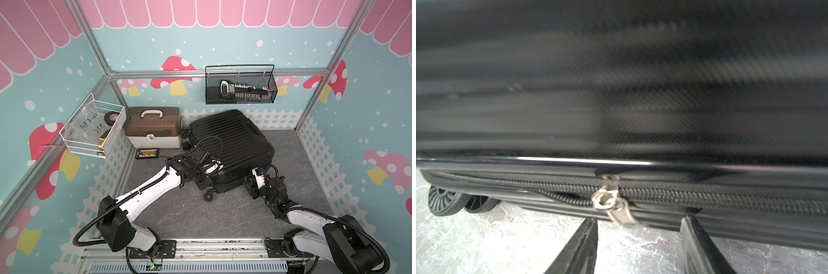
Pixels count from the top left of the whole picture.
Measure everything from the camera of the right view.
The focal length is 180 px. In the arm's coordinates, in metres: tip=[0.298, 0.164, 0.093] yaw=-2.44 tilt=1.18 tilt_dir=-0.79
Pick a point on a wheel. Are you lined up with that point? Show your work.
Wheel: pixel (445, 201)
Going straight down, the gripper lands at: (656, 257)
Error right in the picture ~ -0.185 m
Error up in the picture ~ 0.035 m
Picture right, in the arm's axes = (cos(yaw), sin(yaw)) = (cos(-2.44), sin(-2.44)) = (-0.764, -0.645)
Picture up, in the arm's axes = (-sin(yaw), cos(yaw)) = (0.645, -0.764)
Move = error right * picture right + error up * picture up = -0.185 * (-0.764, -0.645) + 0.035 * (0.645, -0.764) = (0.164, 0.093) m
Target = tip + move = (0.298, 0.164) + (0.164, 0.093) = (0.462, 0.257) m
Distance to move = sqrt(0.164**2 + 0.093**2) = 0.189 m
Lined up (within 0.02 m)? 0.189 >= 0.02, so no
